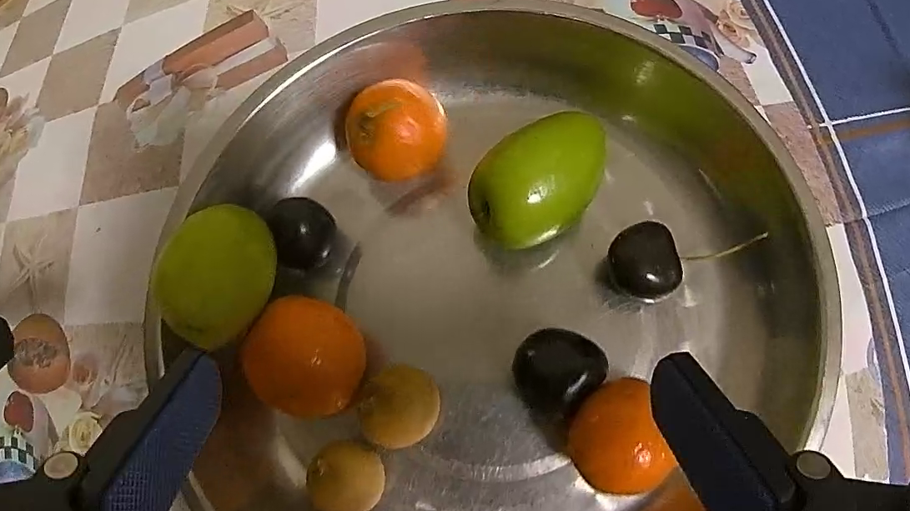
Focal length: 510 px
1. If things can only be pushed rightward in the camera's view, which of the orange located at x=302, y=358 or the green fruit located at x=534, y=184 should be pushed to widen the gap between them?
The green fruit
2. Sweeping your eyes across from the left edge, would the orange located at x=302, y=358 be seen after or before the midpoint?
Before
